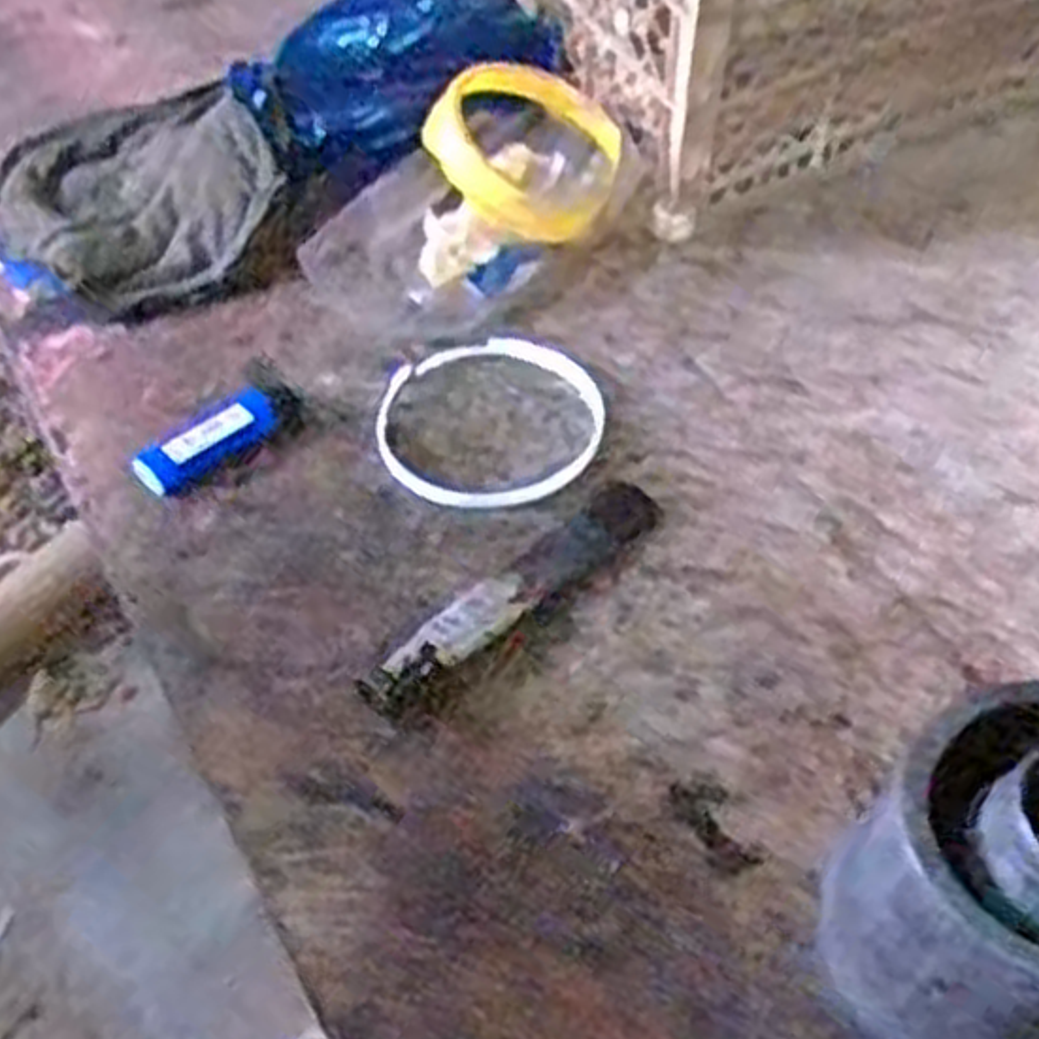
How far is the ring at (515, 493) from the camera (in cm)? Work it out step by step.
Opposite edges: (373, 424), (607, 424)
Real span parallel to the image plane ≈ 10.8 cm
Span in the image = 607 - 373 = 234 px
Focal length ≈ 1410 px
Distance = focal length * real span / span in the image = 1410 * 10.8 / 234 = 65.1 cm
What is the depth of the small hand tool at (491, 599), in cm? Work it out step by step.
Opposite edges: (370, 706), (647, 494)
Real span parallel to the image plane ≈ 14.4 cm
Span in the image = sqrt((647 - 370)^2 + (706 - 494)^2) = 349 px
Distance = focal length * real span / span in the image = 1410 * 14.4 / 349 = 58.2 cm
